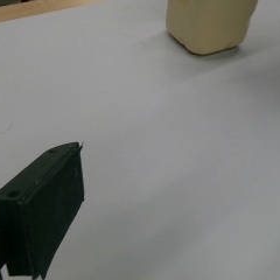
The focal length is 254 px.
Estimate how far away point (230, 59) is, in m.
0.301
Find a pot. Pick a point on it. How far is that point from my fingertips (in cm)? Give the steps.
Where the fingertips would meet: pixel (181, 157), depth ≈ 11.4 cm
Pot: pixel (212, 23), depth ≈ 26.4 cm
Ahead = object depth - fingertip depth = 26.4 - 11.4 = 15.0 cm
Right of the fingertips ≈ 4.6 cm
Down from the fingertips ≈ -12.9 cm
Distance = sqrt(ahead^2 + right^2 + down^2) = sqrt(15.0^2 + 4.6^2 + (-12.9)^2) = 20.3 cm
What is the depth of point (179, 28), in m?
0.292
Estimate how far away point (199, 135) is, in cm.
22.0
